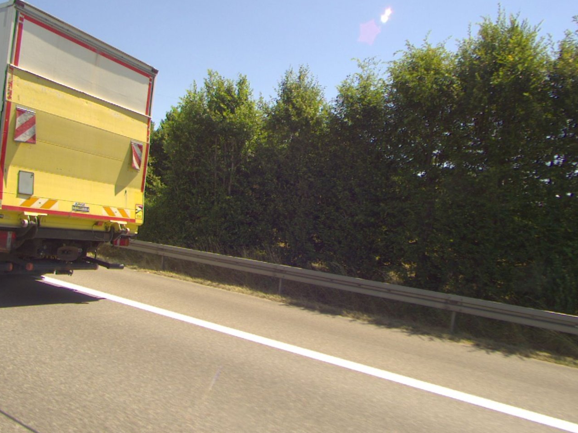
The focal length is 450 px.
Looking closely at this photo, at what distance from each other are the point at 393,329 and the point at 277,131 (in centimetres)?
753

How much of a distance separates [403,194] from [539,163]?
10.8ft

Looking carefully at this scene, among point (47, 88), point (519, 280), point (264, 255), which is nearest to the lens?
point (47, 88)

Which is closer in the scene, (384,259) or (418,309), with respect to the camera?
(418,309)

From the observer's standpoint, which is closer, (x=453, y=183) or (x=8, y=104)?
(x=8, y=104)

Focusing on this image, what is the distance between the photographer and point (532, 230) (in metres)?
10.3

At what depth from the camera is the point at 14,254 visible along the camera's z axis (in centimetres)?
593

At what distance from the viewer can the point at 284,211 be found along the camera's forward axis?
13902mm

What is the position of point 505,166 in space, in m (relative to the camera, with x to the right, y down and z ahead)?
(5.10, -1.13, 10.79)

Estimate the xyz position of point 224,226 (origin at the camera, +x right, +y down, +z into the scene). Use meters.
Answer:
(-2.12, 0.32, 14.73)

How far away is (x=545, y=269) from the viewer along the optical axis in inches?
399

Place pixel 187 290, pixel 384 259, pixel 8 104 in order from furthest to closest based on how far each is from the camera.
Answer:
pixel 384 259 → pixel 187 290 → pixel 8 104

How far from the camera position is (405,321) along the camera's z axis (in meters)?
9.57

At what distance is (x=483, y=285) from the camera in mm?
11042

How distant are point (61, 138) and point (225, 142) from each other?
10433 millimetres

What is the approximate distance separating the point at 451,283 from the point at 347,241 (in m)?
3.07

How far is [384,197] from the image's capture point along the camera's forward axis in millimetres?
12541

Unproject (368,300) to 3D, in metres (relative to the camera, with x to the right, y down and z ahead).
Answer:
(2.04, 2.09, 11.66)

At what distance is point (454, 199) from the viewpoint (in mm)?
11529

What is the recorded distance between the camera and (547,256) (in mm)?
10319

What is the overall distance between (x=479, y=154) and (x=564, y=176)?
185 centimetres

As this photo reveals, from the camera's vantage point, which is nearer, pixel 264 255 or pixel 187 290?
pixel 187 290

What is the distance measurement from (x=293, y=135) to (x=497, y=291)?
24.1ft
